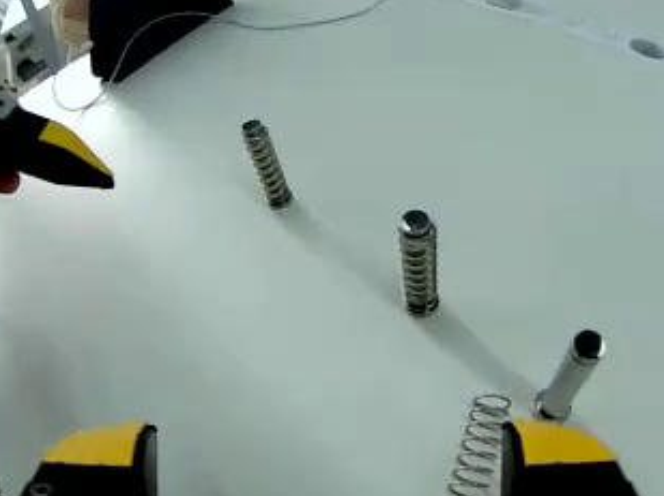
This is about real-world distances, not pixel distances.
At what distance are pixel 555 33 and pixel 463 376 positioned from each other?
0.349m

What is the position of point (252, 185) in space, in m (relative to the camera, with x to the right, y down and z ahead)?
(-0.053, -0.041, 0.293)

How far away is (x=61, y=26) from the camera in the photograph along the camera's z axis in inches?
33.52

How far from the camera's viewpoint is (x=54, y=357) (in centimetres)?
23.0

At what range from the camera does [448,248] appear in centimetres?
22.8

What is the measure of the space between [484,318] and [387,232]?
0.073 meters

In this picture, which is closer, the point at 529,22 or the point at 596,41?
the point at 596,41

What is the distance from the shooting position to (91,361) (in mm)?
223

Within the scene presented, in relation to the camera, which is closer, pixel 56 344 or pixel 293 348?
pixel 293 348

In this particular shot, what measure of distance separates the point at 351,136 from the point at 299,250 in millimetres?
103

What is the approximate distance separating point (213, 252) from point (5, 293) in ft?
0.599

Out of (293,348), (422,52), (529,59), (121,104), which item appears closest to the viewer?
(293,348)

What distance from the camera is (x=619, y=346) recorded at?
17.0 centimetres

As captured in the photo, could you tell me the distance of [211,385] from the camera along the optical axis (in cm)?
20.3

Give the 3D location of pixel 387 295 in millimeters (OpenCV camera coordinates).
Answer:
(27, 23, 217)

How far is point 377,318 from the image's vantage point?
209 mm

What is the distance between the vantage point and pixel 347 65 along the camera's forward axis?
1.239ft

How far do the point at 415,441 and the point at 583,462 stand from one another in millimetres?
95

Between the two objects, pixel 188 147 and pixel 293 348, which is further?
pixel 188 147

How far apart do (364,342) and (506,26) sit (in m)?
0.349

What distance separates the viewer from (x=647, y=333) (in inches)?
6.65

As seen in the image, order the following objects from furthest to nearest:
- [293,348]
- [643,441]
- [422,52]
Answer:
[422,52] → [293,348] → [643,441]

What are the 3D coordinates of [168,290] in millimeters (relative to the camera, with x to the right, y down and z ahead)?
(-94, 26, 248)
